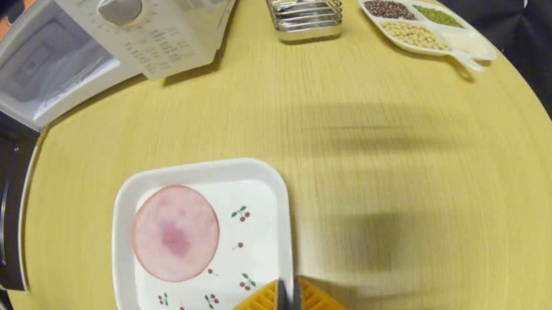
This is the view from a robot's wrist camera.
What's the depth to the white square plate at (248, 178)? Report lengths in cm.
17.4 centimeters
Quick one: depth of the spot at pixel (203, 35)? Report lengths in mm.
212 millimeters
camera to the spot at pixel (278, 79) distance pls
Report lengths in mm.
222 millimeters
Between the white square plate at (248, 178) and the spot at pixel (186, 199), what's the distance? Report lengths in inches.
2.1 inches
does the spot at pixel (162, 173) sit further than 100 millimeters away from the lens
yes
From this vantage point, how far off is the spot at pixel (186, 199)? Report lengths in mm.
174 millimeters
